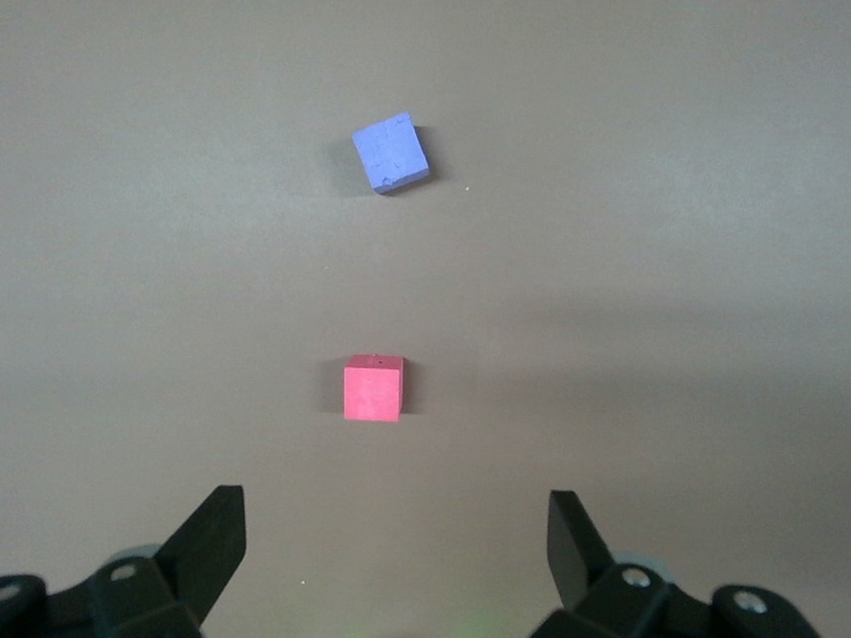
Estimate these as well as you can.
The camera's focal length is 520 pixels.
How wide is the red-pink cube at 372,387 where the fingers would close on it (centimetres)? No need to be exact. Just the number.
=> 6
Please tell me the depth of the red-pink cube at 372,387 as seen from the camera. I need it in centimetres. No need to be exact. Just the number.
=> 56
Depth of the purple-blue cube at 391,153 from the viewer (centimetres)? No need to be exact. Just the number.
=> 52
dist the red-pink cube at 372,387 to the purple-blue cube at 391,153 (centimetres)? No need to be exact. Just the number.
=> 24
